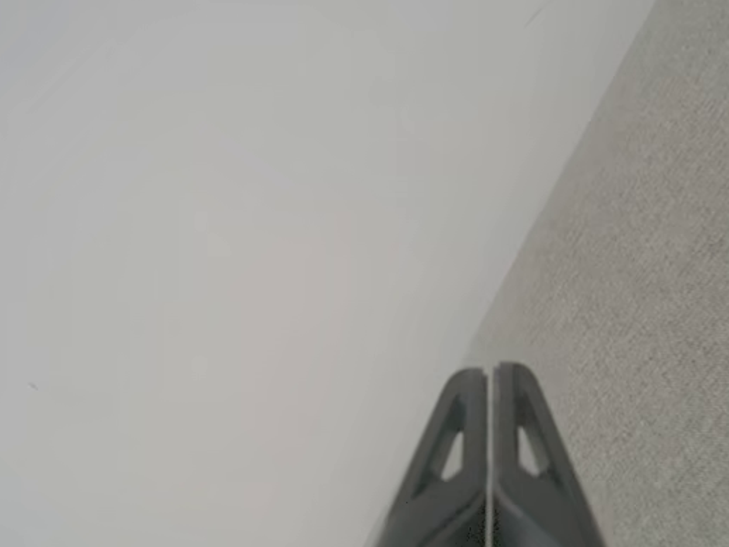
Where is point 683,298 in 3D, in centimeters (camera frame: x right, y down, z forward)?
(10.7, 0.9, 22.3)

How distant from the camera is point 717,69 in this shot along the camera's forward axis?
0.807 feet

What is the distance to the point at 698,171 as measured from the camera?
23.5 centimetres

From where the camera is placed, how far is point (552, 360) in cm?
30.6

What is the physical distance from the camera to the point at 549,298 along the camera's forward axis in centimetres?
33.5

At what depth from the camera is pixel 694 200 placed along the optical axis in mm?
233

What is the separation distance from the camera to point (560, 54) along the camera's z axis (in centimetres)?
53.3

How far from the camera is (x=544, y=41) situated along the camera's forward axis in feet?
1.724

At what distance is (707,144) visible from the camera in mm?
236

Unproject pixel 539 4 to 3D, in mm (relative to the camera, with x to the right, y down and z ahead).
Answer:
(131, -202, 507)

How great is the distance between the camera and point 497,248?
63.9cm
